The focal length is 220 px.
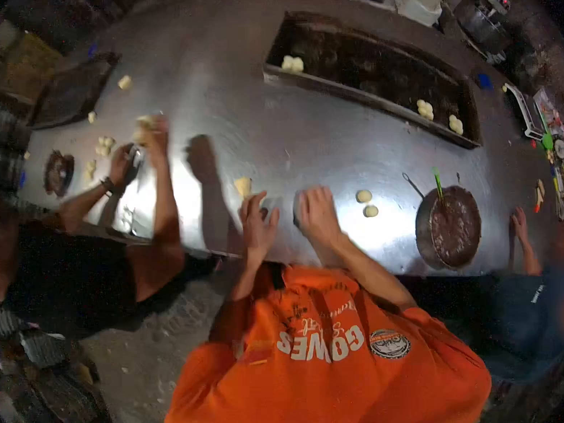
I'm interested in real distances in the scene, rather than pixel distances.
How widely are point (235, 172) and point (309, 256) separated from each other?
0.294 meters

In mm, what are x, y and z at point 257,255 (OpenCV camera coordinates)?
(-49, 89, 445)

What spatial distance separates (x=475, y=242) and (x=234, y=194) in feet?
2.649

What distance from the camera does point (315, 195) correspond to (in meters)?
0.511

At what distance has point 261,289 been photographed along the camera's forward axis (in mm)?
472

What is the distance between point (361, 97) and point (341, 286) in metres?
0.541

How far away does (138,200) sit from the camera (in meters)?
0.583

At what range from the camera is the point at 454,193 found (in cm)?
53.1

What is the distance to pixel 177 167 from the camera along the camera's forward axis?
0.588m

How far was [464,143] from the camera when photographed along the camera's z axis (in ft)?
1.876

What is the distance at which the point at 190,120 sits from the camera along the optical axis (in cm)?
60.4

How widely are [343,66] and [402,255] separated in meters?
0.609

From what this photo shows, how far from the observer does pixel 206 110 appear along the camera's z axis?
602 mm

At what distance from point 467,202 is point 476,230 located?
0.376 feet

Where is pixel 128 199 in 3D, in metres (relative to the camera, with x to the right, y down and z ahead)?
(-0.485, -0.039, 0.578)

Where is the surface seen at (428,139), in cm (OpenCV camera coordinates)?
(48.4, -23.7, 58.9)

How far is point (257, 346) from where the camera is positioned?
0.247m
